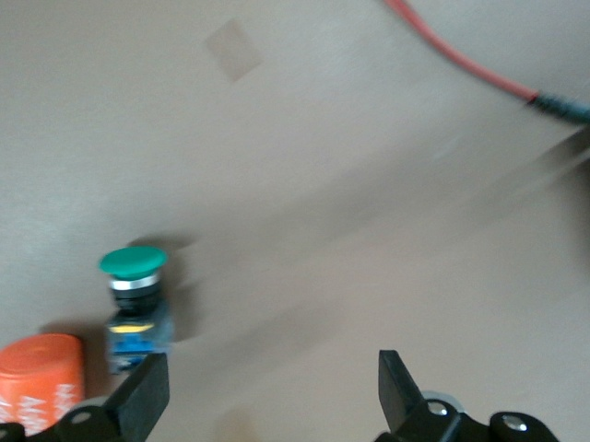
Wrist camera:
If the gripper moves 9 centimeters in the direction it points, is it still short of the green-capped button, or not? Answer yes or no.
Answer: No.
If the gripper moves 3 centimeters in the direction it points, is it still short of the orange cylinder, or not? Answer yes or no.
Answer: Yes.
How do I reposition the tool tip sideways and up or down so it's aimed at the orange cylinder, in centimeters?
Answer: 15.0 centimeters left, 3.9 centimeters down.
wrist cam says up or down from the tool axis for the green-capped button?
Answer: Up.
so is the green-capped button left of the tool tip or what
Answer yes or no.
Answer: Yes.
